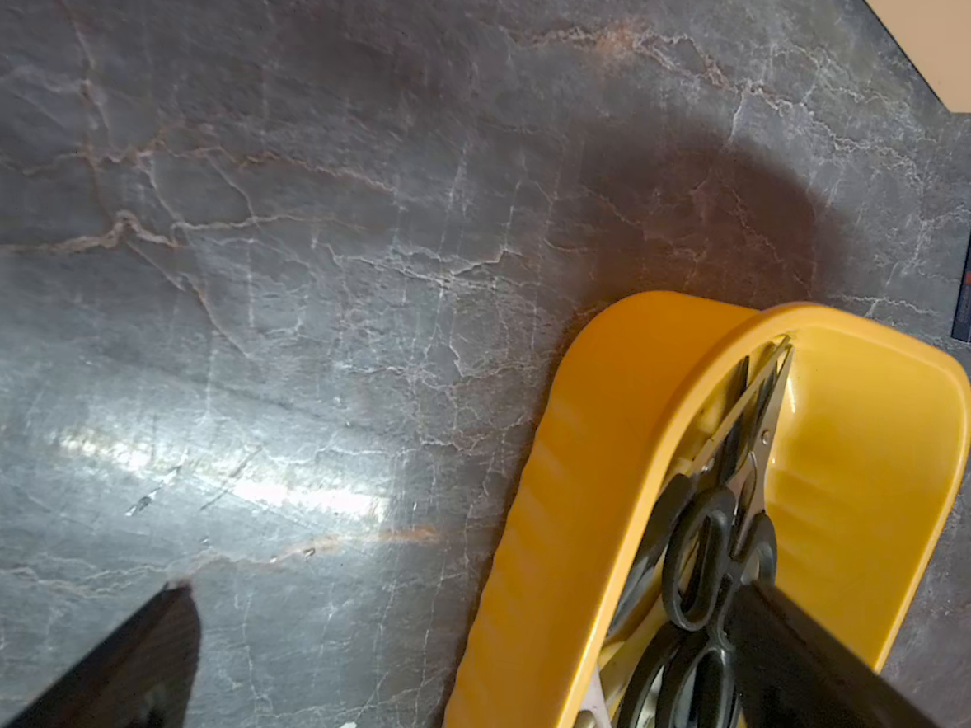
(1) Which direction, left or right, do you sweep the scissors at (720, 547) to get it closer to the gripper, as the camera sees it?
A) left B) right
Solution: A
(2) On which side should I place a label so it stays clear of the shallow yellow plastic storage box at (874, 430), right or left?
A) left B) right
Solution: A
